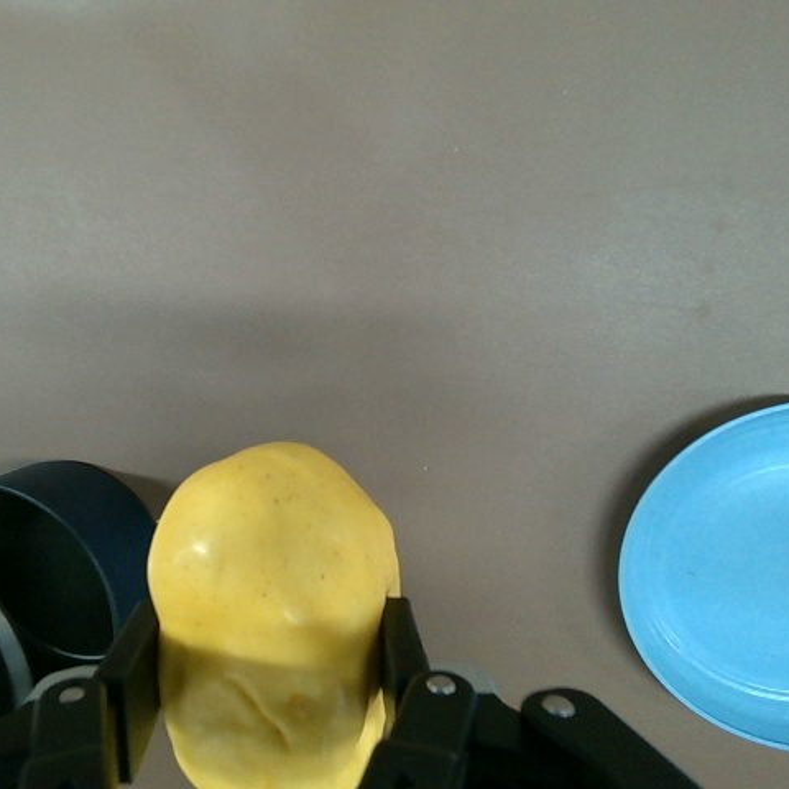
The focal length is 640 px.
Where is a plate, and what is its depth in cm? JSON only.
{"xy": [742, 579], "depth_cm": 35.7}
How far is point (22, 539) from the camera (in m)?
0.47
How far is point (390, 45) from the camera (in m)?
0.37
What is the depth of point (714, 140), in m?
0.34
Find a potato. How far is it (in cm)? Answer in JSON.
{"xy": [272, 617], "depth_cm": 12.7}
